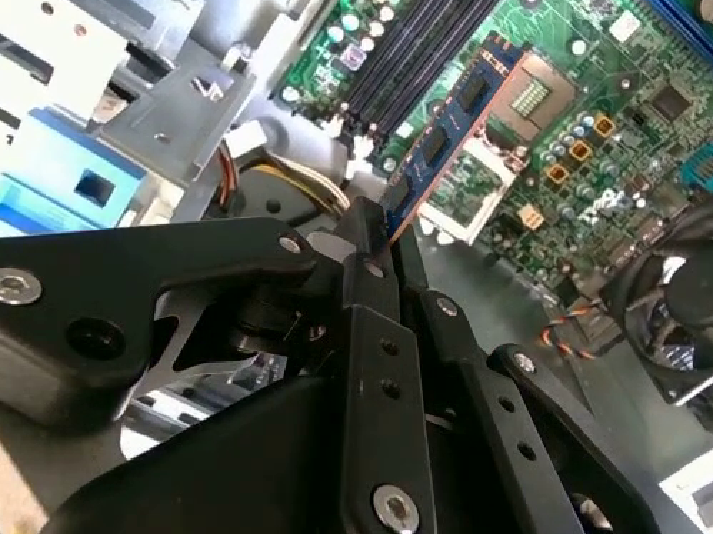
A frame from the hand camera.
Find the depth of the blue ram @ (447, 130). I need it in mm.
134 millimeters
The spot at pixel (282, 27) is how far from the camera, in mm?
305 millimeters
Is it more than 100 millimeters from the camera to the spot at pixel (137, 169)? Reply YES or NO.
YES
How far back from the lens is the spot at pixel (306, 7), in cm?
30.5 centimeters
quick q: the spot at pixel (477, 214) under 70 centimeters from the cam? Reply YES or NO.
YES
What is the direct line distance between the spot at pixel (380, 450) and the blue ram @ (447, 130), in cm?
8.7 centimeters
